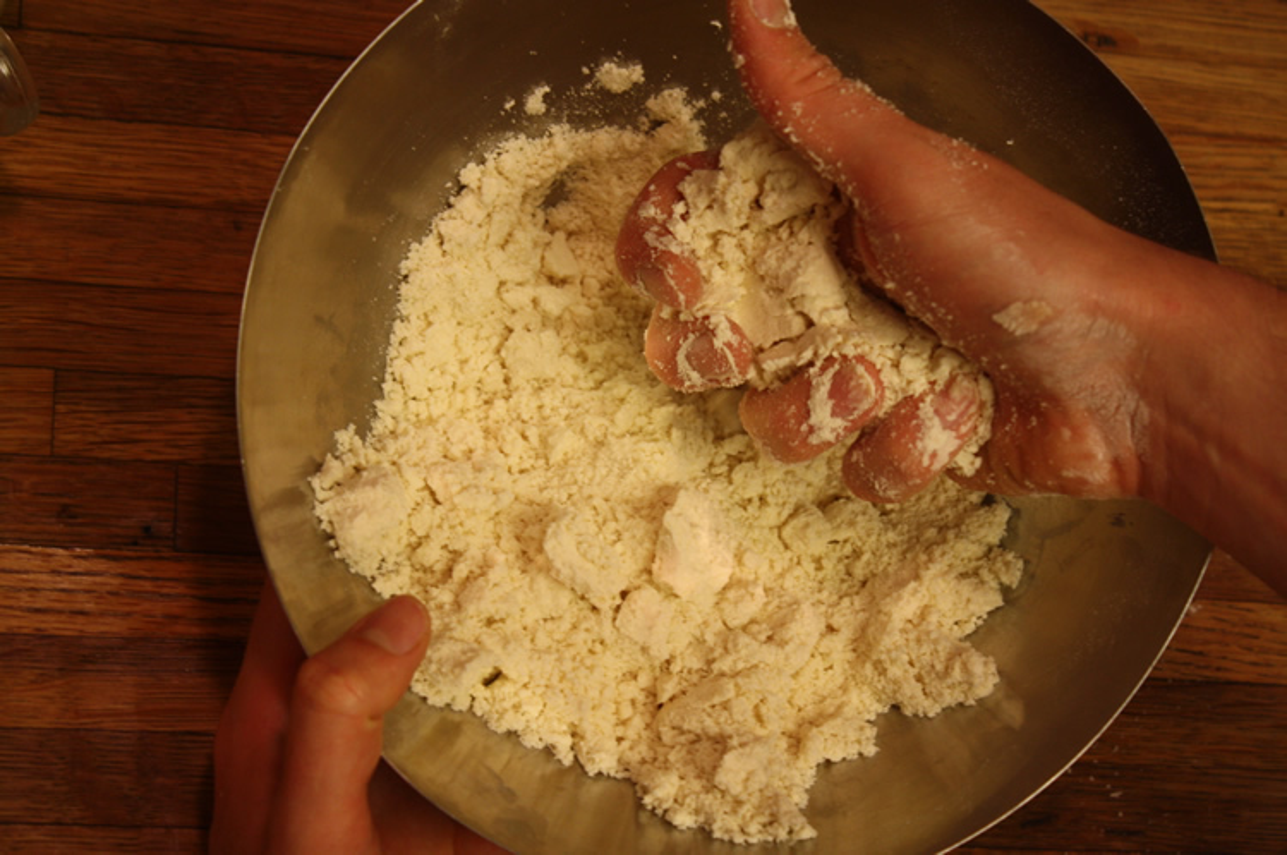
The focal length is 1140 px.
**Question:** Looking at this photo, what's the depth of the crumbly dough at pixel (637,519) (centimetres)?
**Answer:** 32.2 centimeters

